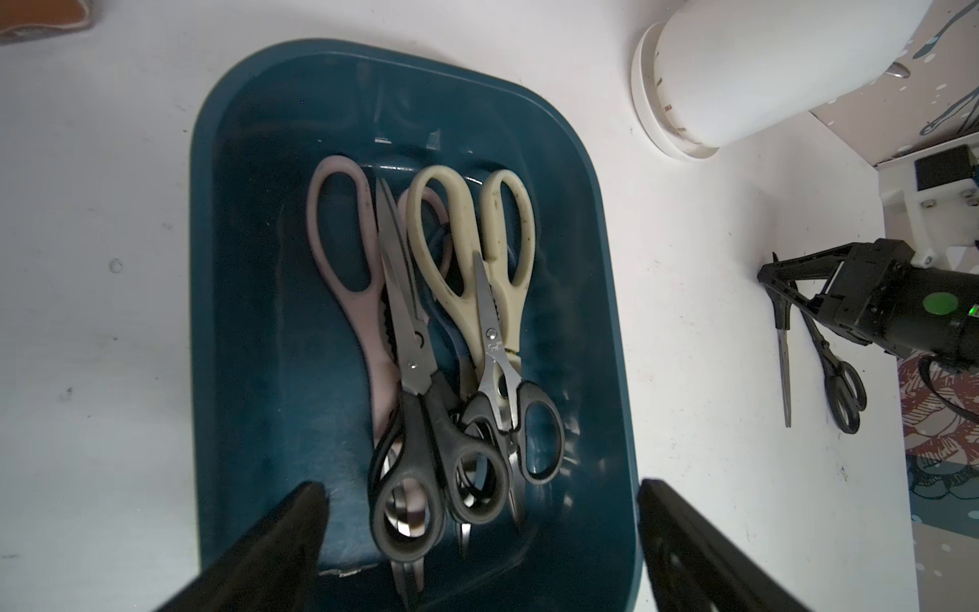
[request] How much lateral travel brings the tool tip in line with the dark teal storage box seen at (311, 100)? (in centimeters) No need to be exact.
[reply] Left by 7 centimeters.
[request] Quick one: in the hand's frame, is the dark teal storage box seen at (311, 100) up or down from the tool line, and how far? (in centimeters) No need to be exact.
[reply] Up by 9 centimeters.
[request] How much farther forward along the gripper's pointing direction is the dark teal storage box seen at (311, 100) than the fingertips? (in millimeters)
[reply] 92 millimeters.
